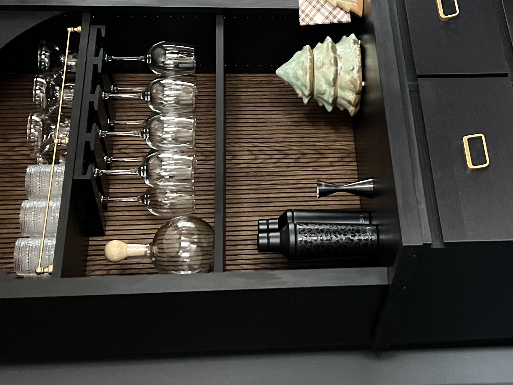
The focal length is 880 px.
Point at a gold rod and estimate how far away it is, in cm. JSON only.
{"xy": [54, 157], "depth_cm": 192.9}
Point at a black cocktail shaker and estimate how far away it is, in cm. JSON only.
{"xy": [318, 234], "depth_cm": 183.5}
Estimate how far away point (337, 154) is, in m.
2.21
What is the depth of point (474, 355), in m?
1.97
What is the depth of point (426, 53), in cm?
181.8
